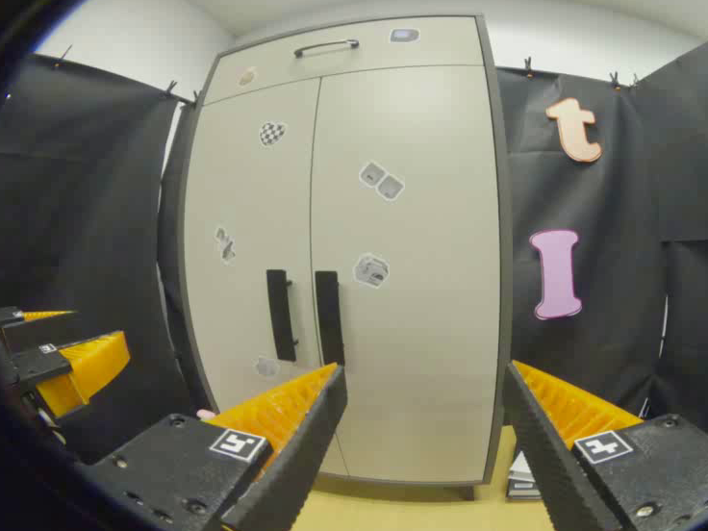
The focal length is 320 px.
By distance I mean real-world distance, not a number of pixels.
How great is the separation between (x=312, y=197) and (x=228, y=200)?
14.8cm

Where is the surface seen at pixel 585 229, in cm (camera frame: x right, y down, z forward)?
(73.2, -12.7, 77.6)

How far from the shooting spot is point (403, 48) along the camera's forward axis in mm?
375

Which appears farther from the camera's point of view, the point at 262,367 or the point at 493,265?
the point at 262,367

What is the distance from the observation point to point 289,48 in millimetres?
429

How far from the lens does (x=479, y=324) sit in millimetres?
370

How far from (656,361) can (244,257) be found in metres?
1.357

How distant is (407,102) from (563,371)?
41.39 inches

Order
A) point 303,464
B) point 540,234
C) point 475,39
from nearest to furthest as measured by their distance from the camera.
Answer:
point 303,464 → point 475,39 → point 540,234

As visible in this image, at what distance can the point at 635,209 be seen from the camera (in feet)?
2.301

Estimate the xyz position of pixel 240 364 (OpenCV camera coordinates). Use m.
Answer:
(-0.201, 0.187, 0.478)

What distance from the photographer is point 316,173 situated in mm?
417

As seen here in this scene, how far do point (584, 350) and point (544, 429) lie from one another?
1.055 m

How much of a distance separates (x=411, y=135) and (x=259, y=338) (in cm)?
40.6

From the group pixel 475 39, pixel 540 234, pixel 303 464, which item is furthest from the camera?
pixel 540 234

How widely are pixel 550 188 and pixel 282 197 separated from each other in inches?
33.20

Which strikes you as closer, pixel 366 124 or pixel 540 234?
pixel 366 124

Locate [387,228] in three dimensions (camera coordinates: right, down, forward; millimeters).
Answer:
(42, -54, 394)

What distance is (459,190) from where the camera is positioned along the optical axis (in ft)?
1.193

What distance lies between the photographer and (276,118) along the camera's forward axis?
1.419ft

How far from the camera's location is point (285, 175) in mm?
430

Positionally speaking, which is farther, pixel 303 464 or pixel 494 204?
pixel 494 204

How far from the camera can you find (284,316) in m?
0.412
